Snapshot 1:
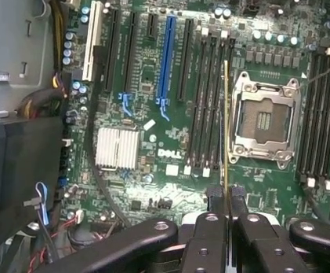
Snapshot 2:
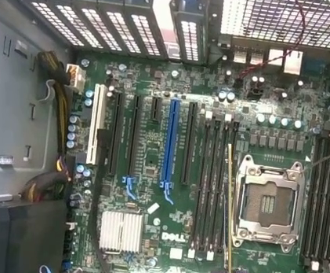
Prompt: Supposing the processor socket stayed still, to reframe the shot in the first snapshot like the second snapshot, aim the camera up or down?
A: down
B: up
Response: B

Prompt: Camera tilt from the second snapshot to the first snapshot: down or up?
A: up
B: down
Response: B

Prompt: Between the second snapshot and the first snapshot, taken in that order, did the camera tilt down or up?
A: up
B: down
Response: B

